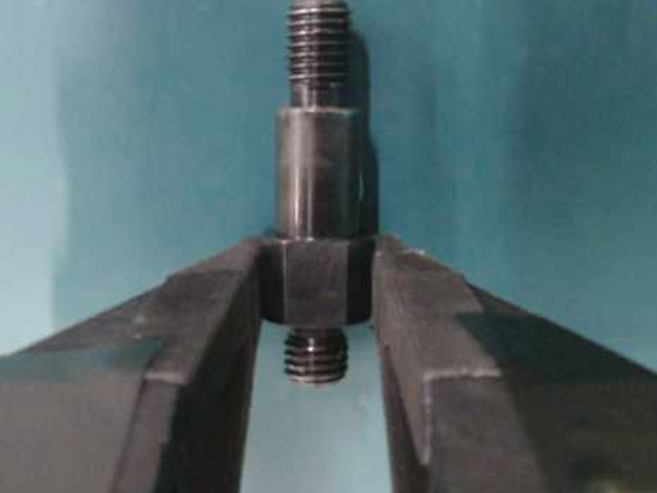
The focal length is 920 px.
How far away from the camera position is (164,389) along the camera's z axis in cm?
9.0

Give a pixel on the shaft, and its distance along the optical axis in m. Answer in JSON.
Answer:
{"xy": [318, 177], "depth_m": 0.149}

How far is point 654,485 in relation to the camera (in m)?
0.078

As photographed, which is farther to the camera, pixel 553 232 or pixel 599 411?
pixel 553 232

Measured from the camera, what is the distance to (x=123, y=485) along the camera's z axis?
0.078m

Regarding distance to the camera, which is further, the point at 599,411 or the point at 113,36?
the point at 113,36

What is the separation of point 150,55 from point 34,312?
5.2 cm

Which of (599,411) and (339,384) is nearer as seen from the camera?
(599,411)

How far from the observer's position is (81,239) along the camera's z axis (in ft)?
0.542

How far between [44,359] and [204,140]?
0.073 meters

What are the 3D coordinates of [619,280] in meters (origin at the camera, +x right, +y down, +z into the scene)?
(0.053, 0.006, 0.167)

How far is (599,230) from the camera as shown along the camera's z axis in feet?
0.540

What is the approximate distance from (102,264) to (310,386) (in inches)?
1.74

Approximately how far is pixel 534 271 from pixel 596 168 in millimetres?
21

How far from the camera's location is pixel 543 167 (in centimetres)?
16.2

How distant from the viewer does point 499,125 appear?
160 millimetres

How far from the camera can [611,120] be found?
16.0 centimetres

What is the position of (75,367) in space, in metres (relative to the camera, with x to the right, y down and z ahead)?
(-0.026, 0.012, 0.094)
